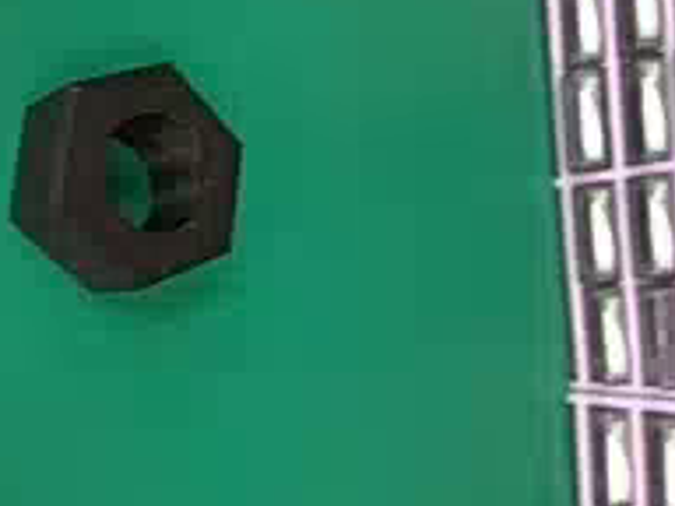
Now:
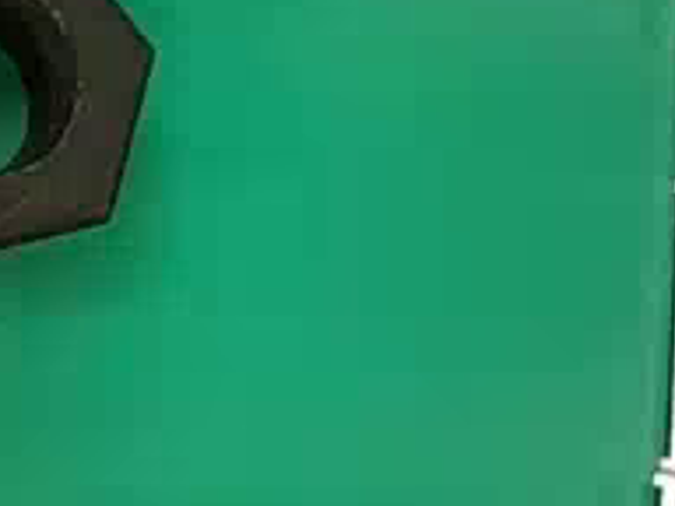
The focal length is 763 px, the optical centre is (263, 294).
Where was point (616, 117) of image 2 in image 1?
[508, 139]
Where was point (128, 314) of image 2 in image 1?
[220, 312]
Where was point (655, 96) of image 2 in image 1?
[533, 121]
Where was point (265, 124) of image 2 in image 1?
[286, 176]
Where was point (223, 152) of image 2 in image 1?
[263, 198]
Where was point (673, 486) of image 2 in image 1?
[582, 400]
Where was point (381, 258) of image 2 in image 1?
[367, 257]
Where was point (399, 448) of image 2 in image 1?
[394, 388]
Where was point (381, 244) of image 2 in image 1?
[366, 248]
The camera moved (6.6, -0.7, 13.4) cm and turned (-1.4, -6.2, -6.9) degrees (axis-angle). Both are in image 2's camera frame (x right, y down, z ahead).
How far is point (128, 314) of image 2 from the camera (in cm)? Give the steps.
In image 1: (220, 312)
Lens distortion: small
With the camera's turn undone = (220, 312) rotated by (1.4, 6.2, 6.9) degrees = (302, 293)
Parallax in x = 302 - 128 = 174 px
Pixels from centre = 302 - 263 = 39 px
Depth = (focal length * move right - pixels from centre * move ahead) / parallax = (763 * 6.6 - 39 * 13.4) / 174 = (5035.8 - 522.6) / 174 = 4513.2 / 174 = 25.9 cm
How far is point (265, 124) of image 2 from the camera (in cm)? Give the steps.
In image 1: (286, 176)
Lens distortion: small
With the camera's turn undone = (286, 176) rotated by (1.4, 6.2, 6.9) degrees = (385, 164)
Parallax in x = 385 - 265 = 120 px
Pixels from centre = 385 - 263 = 122 px
Depth = (focal length * move right - pixels from centre * move ahead) / parallax = (763 * 6.6 - 122 * 13.4) / 120 = (5035.8 - 1634.8) / 120 = 3401 / 120 = 28.3 cm
